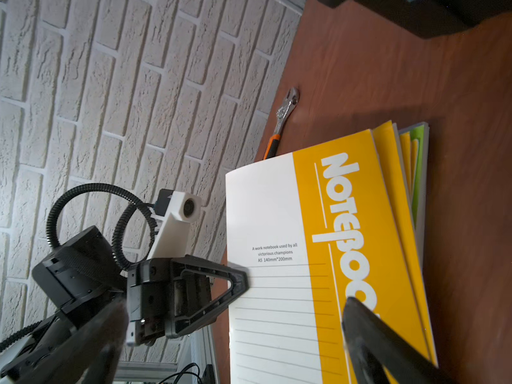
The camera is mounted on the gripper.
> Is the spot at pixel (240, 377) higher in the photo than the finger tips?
No.
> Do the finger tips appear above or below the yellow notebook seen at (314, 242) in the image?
Below.
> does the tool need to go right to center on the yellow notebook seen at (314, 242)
Yes.
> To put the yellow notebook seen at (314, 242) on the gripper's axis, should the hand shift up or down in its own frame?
down
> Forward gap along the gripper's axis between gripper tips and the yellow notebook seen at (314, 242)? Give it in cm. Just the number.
8.1
